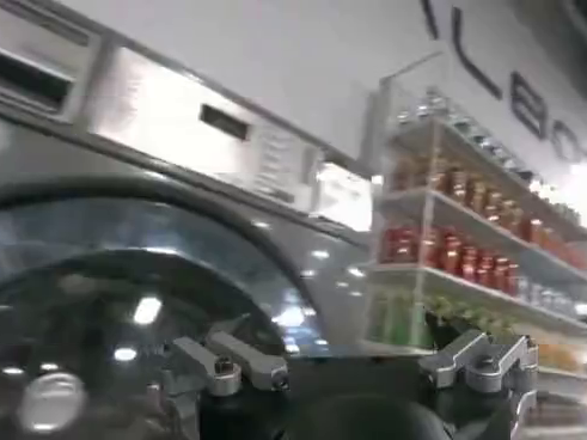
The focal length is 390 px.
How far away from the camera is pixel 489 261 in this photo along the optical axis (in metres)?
1.71

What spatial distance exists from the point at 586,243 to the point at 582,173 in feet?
3.09

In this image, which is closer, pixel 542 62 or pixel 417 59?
pixel 417 59

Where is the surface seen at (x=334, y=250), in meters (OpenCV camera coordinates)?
(0.060, 0.044, 0.560)

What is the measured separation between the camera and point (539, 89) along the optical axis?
276.1 cm

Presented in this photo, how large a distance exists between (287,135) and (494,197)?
4.990 ft

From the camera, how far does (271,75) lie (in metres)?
1.52

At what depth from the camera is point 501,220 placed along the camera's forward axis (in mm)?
1762

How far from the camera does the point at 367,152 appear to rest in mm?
1726

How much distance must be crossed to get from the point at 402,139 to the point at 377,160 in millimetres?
142

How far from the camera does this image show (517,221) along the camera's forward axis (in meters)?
1.82

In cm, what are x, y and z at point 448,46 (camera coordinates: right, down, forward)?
(89.9, -100.3, 219.0)

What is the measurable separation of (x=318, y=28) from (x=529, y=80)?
6.190ft

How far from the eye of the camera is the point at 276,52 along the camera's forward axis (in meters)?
1.55

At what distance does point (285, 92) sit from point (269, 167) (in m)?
1.12

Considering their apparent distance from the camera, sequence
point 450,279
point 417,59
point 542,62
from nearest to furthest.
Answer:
point 450,279
point 417,59
point 542,62

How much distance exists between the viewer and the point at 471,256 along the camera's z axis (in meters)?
1.65

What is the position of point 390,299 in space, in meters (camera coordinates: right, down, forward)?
(0.392, 0.319, 1.540)

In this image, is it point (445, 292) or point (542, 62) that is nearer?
point (445, 292)

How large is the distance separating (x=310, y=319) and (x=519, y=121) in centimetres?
264.8

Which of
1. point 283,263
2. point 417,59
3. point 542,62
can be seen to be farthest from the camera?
point 542,62

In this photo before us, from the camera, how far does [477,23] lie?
239.0 cm

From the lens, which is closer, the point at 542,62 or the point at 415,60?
the point at 415,60
